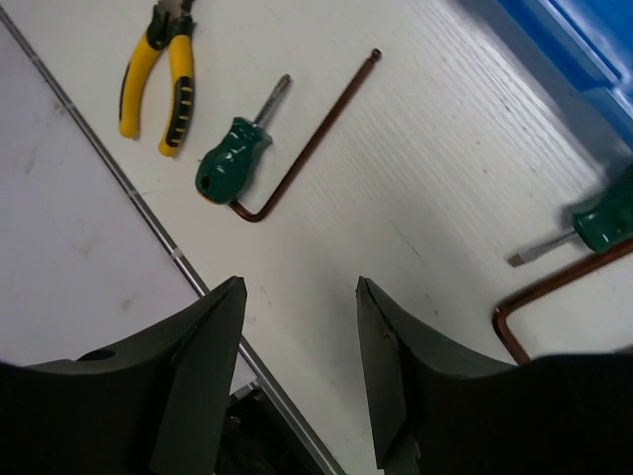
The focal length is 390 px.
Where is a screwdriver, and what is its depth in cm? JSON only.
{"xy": [227, 167], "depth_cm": 25.4}
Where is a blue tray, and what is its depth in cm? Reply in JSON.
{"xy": [586, 35], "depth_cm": 15.4}
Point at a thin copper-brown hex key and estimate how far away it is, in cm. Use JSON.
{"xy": [357, 81], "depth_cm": 23.5}
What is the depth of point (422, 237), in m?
0.24
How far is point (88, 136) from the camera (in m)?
0.33
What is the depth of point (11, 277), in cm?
41.7
